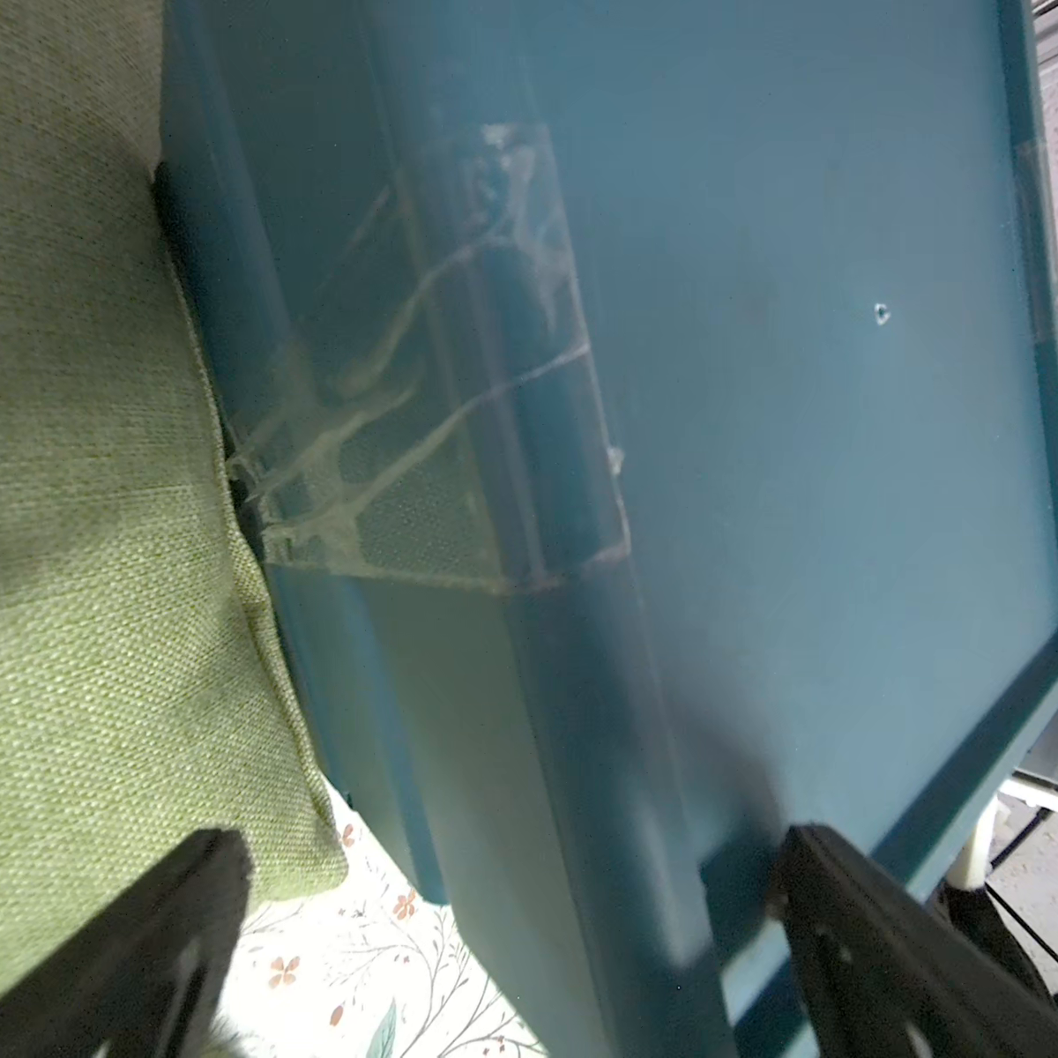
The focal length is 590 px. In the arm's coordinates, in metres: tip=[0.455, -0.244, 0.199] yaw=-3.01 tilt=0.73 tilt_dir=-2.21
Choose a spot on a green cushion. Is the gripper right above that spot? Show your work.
Green cushion: pixel (11, 699)
Spot straight below the gripper: (525, 858)
Gap right in the picture ≈ -0.077 m
Gap up in the picture ≈ 0.017 m
Picture right, in the arm's axes = (cos(yaw), sin(yaw)) = (cos(-3.01), sin(-3.01)) = (-0.991, -0.131)
Picture up, in the arm's axes = (-sin(yaw), cos(yaw)) = (0.131, -0.991)
Move = gap right × picture right + gap up × picture up = -0.077 × (-0.991, -0.131) + 0.017 × (0.131, -0.991) = (0.079, -0.007) m
Goal = tip + move = (0.455, -0.244) + (0.079, -0.007) = (0.534, -0.251) m
Length of the move = √(0.079² + (-0.007)²) = 0.079 m
Lined up (within 0.02 m)? 0.079 ≥ 0.02, so no
